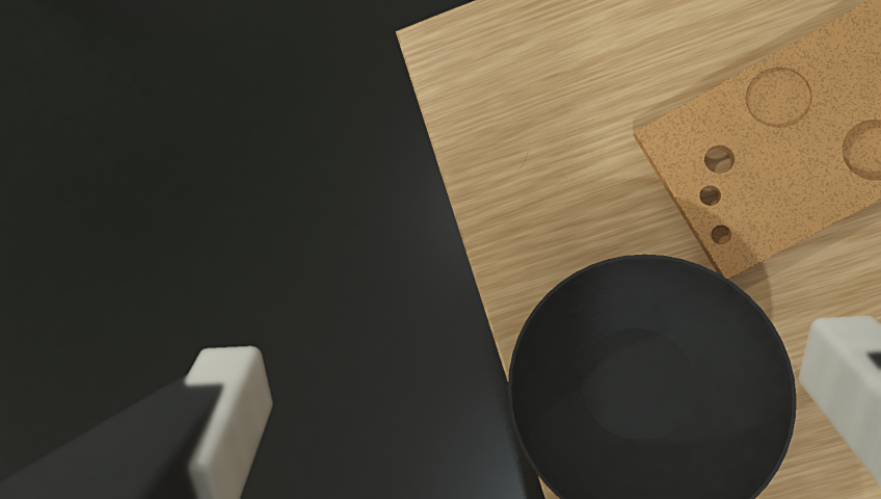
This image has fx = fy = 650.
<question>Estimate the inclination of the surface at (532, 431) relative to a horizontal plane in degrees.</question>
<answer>57</answer>
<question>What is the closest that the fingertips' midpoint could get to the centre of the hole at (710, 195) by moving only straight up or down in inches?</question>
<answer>6</answer>
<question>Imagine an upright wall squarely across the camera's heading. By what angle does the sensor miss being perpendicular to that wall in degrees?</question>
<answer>11</answer>
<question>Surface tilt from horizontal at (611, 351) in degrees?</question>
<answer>0</answer>
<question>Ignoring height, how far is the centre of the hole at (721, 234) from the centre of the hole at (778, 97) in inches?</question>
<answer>4</answer>
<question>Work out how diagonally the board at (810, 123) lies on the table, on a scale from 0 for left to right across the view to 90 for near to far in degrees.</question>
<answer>28</answer>
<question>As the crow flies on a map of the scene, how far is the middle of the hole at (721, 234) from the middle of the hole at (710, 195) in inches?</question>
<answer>1</answer>
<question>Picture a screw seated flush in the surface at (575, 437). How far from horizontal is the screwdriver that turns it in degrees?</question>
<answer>58</answer>
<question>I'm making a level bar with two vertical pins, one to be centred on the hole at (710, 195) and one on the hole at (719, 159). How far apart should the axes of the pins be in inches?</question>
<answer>1</answer>
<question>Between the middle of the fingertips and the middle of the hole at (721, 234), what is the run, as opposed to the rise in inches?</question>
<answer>5</answer>
